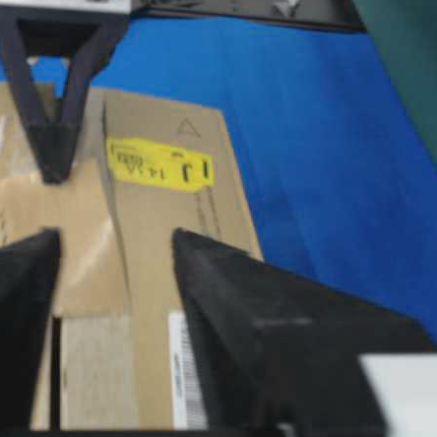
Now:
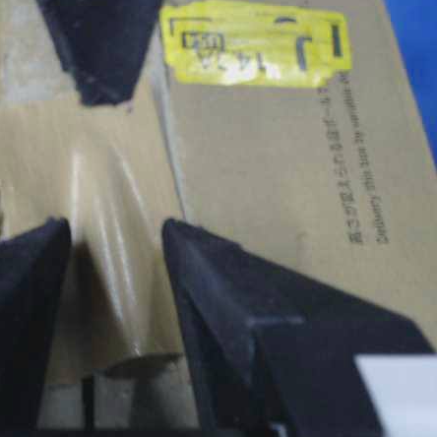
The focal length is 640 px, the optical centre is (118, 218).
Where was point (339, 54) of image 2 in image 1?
[206, 176]
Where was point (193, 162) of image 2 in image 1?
[117, 222]
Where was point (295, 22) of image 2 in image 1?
[183, 156]
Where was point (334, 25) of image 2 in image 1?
[204, 161]
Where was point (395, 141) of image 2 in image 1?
[239, 220]
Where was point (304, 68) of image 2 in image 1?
[187, 181]
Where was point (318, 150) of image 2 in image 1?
[192, 222]
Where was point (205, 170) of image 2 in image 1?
[124, 227]
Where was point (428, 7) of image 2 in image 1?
[294, 177]
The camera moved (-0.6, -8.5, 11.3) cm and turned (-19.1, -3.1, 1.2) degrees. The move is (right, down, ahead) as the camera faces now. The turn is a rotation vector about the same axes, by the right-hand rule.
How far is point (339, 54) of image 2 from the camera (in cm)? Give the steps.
In image 1: (206, 176)
Lens distortion: small
Without the rotation = (206, 176) rotated by (19.1, 3.1, -1.2) degrees = (247, -56)
Shift in y = -56 − 54 = -110 px
Pixels from centre = -56 − 218 = -274 px
Depth = (focal length × move down − pixels from centre × move ahead) ÷ shift = (640 × (-8.5) − (-274) × 11.3) ÷ (-110) = (-5440 − (-3096.2)) ÷ (-110) = -2343.8 ÷ (-110) = 21.3 cm
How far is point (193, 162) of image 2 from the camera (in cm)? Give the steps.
In image 1: (117, 222)
Lens distortion: small
Without the rotation = (117, 222) rotated by (19.1, 3.1, -1.2) degrees = (151, 0)
Shift in y = 0 − 162 = -162 px
Pixels from centre = 0 − 218 = -218 px
Depth = (focal length × move down − pixels from centre × move ahead) ÷ shift = (640 × (-8.5) − (-218) × 11.3) ÷ (-162) = (-5440 − (-2463.4)) ÷ (-162) = -2976.6 ÷ (-162) = 18.4 cm
